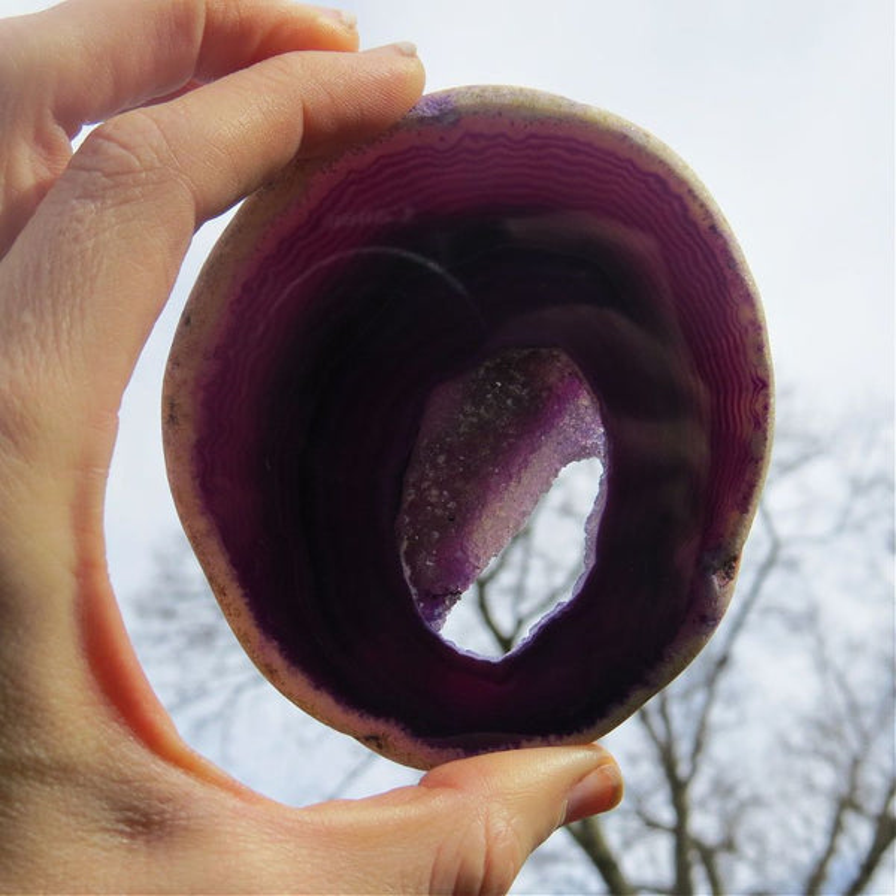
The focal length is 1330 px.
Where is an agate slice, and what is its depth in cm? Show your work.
Pixel: (469, 415)
Opposite edges: (368, 744), (565, 105)
Span in pixels = √((565 − 368)² + (744 − 105)²) = 669 px
Actual span ≈ 10.2 cm
Distance from the camera = focal length × actual span ÷ span in pixels = 1330 × 10.2 ÷ 669 = 20.3 cm
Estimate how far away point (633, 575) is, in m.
0.20
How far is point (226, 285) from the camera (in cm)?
19.6
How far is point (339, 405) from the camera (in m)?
0.21
